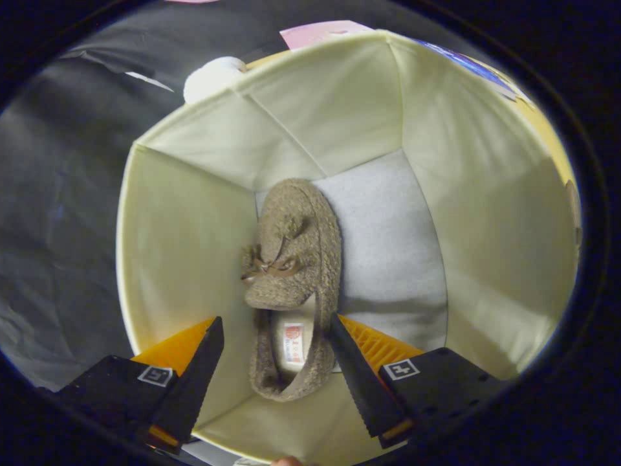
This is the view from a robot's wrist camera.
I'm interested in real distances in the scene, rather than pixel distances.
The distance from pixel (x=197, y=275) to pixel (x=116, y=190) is 18.0 inches.
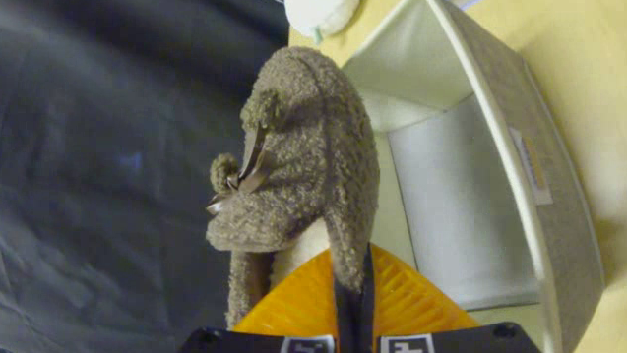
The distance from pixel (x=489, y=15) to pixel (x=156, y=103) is 25.1 inches.
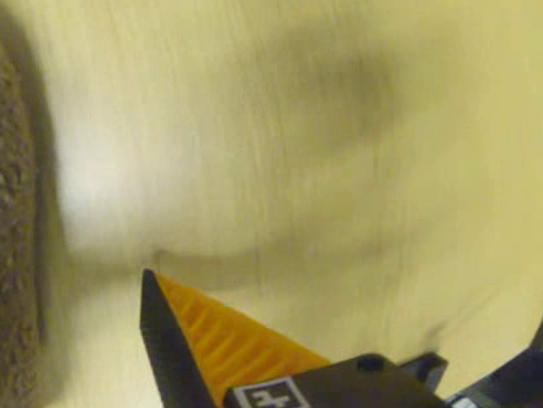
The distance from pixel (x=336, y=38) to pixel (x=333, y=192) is 3.3 inches.
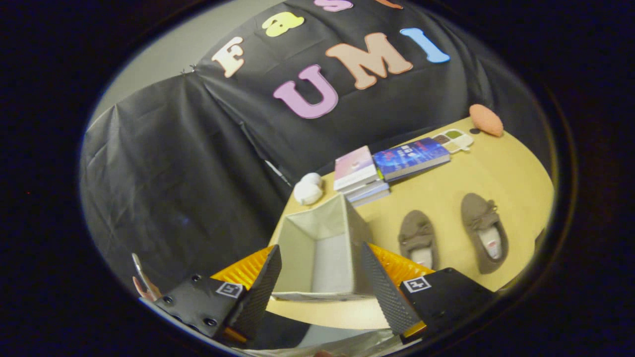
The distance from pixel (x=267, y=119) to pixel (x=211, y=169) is 18.3 inches.
